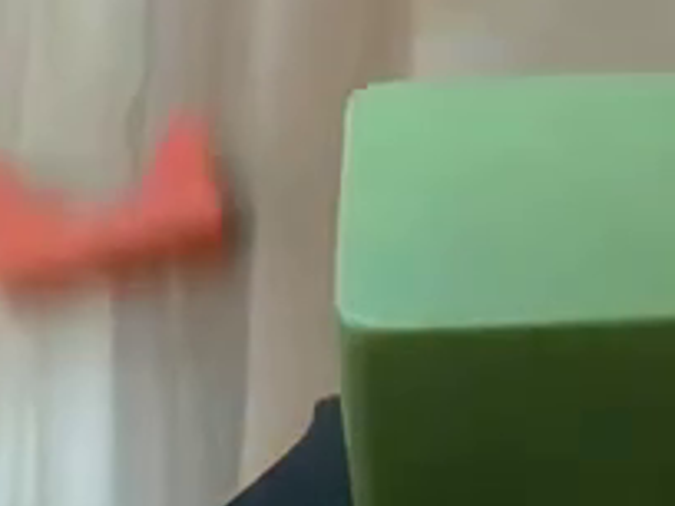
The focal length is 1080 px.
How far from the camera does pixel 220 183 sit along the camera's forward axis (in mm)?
301

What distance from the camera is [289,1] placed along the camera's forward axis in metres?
0.315

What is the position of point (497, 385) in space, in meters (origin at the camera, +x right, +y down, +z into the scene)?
(0.010, 0.008, 0.068)

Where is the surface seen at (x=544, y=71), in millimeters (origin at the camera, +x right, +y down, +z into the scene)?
(61, -54, 313)

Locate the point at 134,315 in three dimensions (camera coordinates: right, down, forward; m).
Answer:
(-0.054, 0.017, 0.292)

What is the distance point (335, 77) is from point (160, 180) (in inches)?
2.65

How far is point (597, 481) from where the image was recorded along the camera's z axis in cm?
7.2

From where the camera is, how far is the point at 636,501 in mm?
73

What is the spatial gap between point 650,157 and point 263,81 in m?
0.240

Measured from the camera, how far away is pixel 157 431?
0.936 ft

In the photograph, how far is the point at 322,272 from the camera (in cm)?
29.7

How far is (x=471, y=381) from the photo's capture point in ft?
0.222

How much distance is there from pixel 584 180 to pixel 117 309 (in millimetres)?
231

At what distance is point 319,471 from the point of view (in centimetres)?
8.7

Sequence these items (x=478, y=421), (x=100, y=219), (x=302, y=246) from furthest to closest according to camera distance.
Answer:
(x=302, y=246) > (x=100, y=219) > (x=478, y=421)

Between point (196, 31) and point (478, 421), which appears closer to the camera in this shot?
point (478, 421)

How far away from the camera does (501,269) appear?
69mm

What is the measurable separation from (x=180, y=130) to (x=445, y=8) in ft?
0.303

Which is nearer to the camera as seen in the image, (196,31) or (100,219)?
(100,219)

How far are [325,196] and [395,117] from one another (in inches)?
8.63

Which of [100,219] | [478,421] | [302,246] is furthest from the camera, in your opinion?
[302,246]
